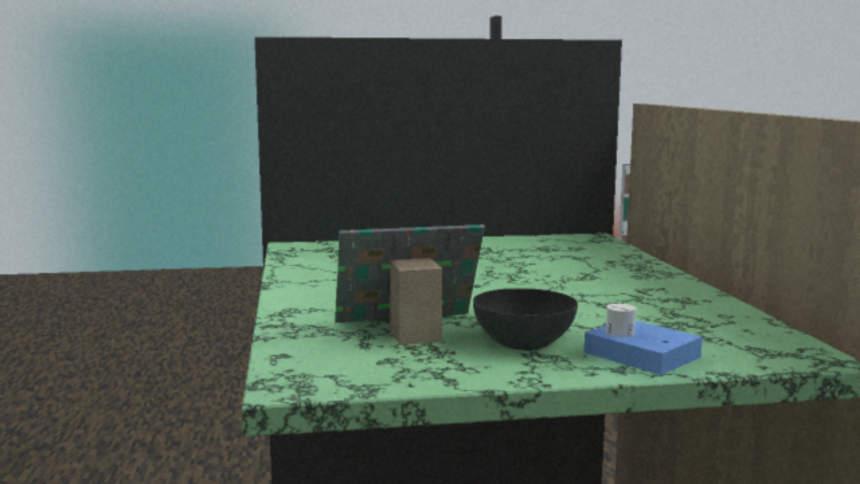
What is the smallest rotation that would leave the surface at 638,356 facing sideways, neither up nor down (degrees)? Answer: 0
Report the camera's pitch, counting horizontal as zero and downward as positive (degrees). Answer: 11
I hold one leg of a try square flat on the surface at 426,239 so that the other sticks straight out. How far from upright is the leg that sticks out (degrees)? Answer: 62
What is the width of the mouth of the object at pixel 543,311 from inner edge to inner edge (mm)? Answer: 116
